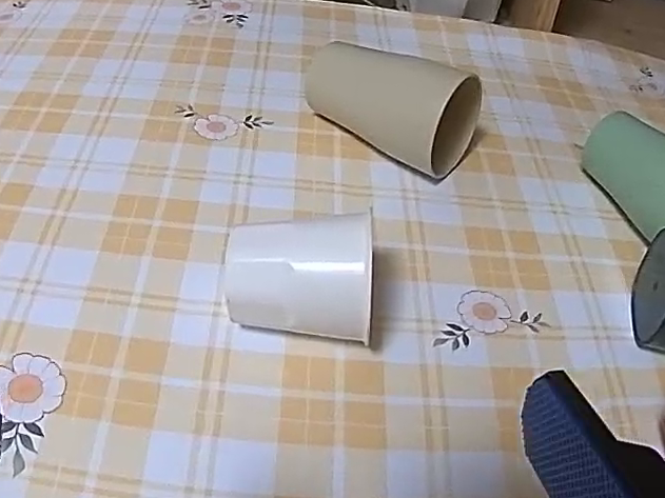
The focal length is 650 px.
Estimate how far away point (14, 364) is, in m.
0.292
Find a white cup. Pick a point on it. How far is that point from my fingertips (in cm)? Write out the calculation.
Where the fingertips would meet: at (257, 362), depth ≈ 13.1 cm
White cup: at (294, 275), depth ≈ 28.5 cm
Ahead = object depth - fingertip depth = 28.5 - 13.1 = 15.4 cm
Right of the fingertips ≈ 1.6 cm
Down from the fingertips ≈ 0.1 cm
Distance = sqrt(ahead^2 + right^2 + down^2) = sqrt(15.4^2 + 1.6^2 + 0.1^2) = 15.5 cm
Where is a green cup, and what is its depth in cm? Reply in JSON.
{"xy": [658, 180], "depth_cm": 35.2}
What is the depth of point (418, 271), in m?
0.355
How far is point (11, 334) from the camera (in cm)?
30.5
